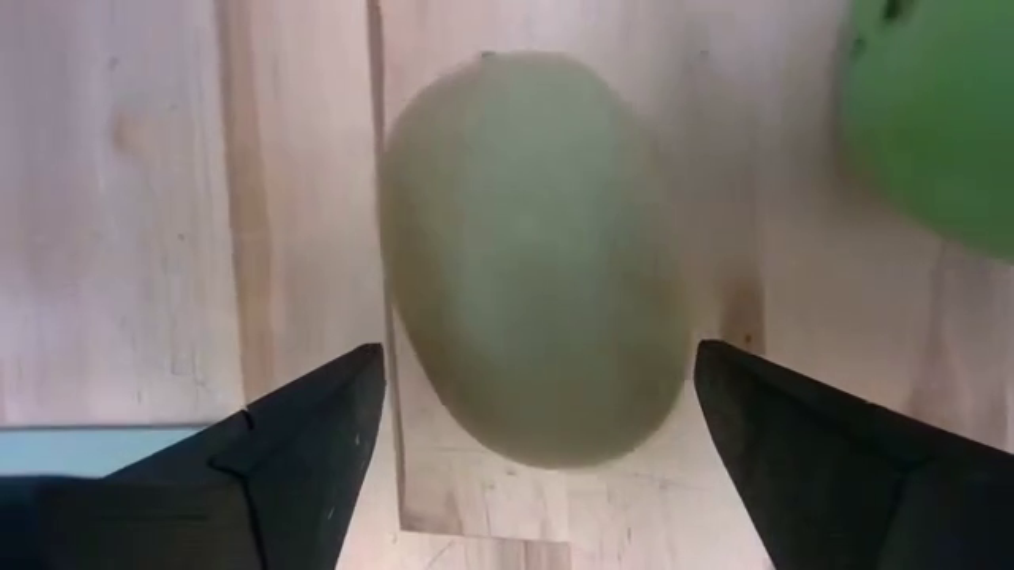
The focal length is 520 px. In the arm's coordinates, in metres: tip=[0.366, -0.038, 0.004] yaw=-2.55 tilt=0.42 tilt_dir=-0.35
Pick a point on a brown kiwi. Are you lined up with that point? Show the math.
Brown kiwi: pixel (523, 238)
Spot straight below the gripper: (560, 361)
Offset right in the image ≈ -0.008 m
Offset up in the image ≈ 0.029 m
Image right, in the arm's axes = (cos(yaw), sin(yaw)) = (cos(-2.55), sin(-2.55)) = (-0.830, -0.558)
Image up, in the arm's axes = (-sin(yaw), cos(yaw)) = (0.558, -0.830)
Move = offset right · image right + offset up · image up = -0.008 · (-0.830, -0.558) + 0.029 · (0.558, -0.830) = (0.023, -0.020) m
Target = tip + move = (0.366, -0.038) + (0.023, -0.020) = (0.389, -0.058) m
Length of the move = √(0.023² + (-0.020)²) = 0.030 m
Lined up (within 0.02 m)? 0.030 ≥ 0.02, so no
